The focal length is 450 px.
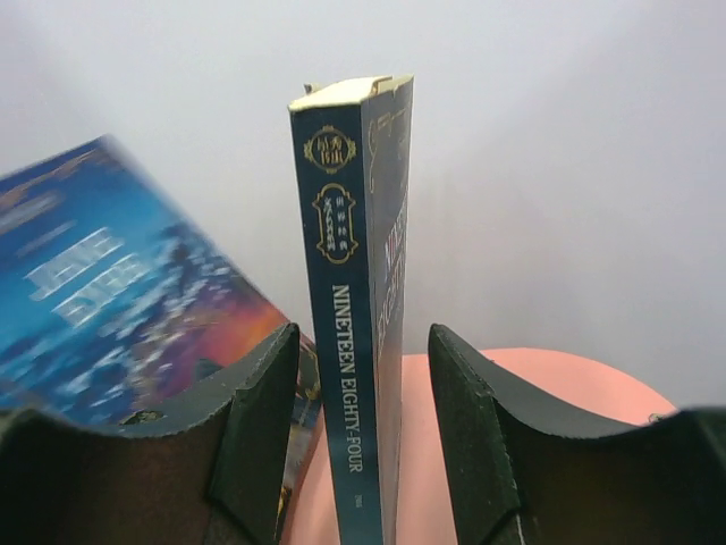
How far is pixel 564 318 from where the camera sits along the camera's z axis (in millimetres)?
420

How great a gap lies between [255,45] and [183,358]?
306 millimetres

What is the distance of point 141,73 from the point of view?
456 millimetres

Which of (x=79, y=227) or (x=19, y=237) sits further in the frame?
(x=79, y=227)

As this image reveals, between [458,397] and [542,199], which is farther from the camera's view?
[542,199]

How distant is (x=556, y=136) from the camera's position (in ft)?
1.173

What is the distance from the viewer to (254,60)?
412 millimetres

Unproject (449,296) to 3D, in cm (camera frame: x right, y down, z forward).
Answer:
(8.3, 2.0, 44.8)

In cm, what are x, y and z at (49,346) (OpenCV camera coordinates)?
(-14.4, 3.1, 19.9)

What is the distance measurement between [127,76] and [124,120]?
0.049 meters

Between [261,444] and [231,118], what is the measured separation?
1.356ft

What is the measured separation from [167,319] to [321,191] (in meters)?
0.182

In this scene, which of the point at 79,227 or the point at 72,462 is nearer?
the point at 72,462

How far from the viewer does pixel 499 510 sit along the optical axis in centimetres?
7.2

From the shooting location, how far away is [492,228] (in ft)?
1.330

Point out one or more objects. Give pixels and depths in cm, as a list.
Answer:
- upright book (340, 227): 10.2 cm

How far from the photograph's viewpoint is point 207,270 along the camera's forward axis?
0.909 ft

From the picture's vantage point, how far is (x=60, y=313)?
0.208 metres
